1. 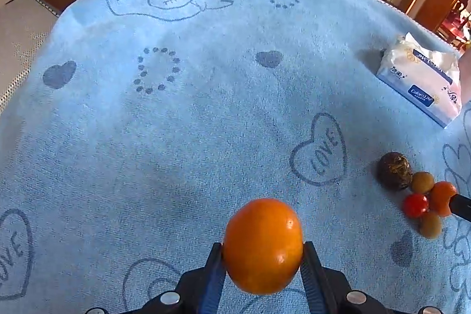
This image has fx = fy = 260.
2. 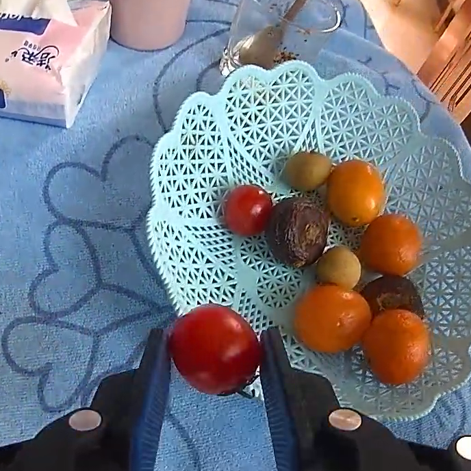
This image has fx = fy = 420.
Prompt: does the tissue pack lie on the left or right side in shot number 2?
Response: Left.

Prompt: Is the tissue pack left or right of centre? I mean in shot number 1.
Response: Right.

